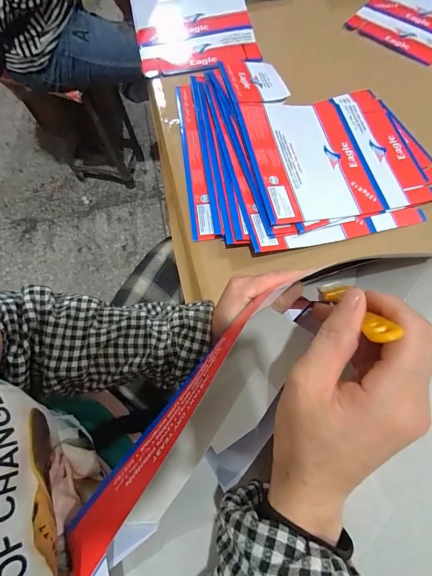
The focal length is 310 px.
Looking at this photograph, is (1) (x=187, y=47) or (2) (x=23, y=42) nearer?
(1) (x=187, y=47)

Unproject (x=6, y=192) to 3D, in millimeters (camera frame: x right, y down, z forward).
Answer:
(-983, -441, 1550)

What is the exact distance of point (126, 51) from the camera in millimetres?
839

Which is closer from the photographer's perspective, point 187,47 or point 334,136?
point 334,136

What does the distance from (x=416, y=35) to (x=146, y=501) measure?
92.0 cm

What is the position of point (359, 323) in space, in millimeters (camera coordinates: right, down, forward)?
(74, 19, 154)

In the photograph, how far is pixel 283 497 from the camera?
0.16 metres

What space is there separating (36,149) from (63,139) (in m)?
0.16

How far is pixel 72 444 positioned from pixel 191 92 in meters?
0.61

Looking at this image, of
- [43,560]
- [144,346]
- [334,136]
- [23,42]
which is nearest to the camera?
[43,560]

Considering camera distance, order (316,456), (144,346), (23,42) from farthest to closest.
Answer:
(23,42), (144,346), (316,456)

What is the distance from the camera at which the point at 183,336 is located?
0.29 meters

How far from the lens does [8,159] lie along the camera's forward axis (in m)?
1.63

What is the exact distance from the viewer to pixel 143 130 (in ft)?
5.26

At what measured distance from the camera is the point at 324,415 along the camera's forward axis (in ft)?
0.48

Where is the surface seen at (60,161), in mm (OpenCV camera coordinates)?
(-734, -596, 1556)

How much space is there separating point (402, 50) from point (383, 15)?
10.4cm

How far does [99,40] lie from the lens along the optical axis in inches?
33.90

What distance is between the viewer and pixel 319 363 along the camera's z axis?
0.16m

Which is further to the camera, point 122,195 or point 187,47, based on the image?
point 122,195

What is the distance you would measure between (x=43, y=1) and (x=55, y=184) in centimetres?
83.3

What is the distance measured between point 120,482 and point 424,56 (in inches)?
34.55

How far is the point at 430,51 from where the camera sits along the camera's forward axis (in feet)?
2.05
